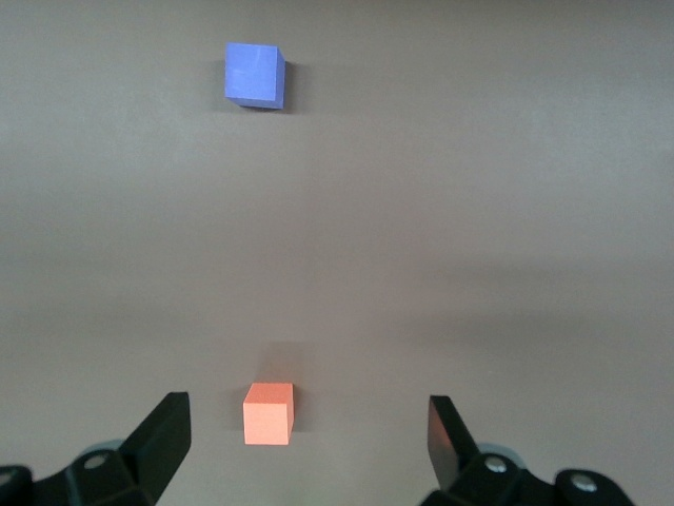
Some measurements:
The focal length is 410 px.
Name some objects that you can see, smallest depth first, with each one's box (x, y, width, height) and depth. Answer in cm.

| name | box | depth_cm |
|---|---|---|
| blue cube | [224, 42, 61, 68] | 46.9 |
| orange cube | [243, 383, 51, 62] | 55.3 |

